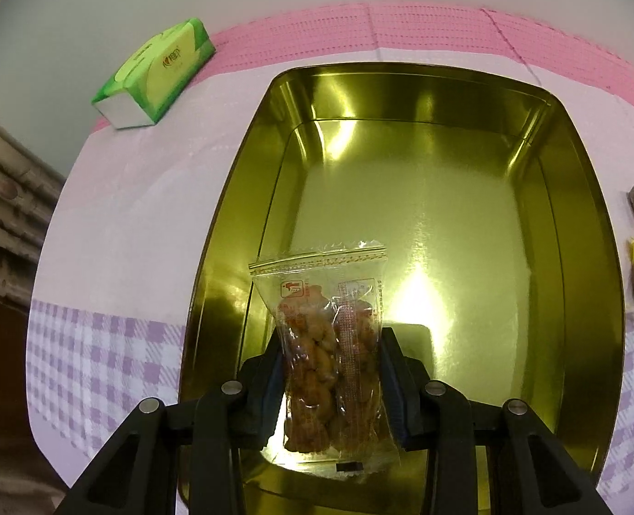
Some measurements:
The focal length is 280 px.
1. What's the z-distance of the spot at column 371, row 133 from the camera?
16.5 centimetres.
2. Depth of the spot at column 178, row 228 from the viewer?
17.5 centimetres.
3. I want to know how far the spot at column 390, row 224 is from the camera.
14.5 centimetres.
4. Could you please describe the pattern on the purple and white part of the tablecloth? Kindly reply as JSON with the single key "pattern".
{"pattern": "checked"}
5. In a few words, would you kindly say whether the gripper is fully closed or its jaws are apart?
Jaws apart, around a packet
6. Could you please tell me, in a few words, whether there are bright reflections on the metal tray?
Yes, bright glare spots
7. The spot at column 119, row 281 vs the gold tin at column 423, row 203: is the first one nearer the camera?
No.
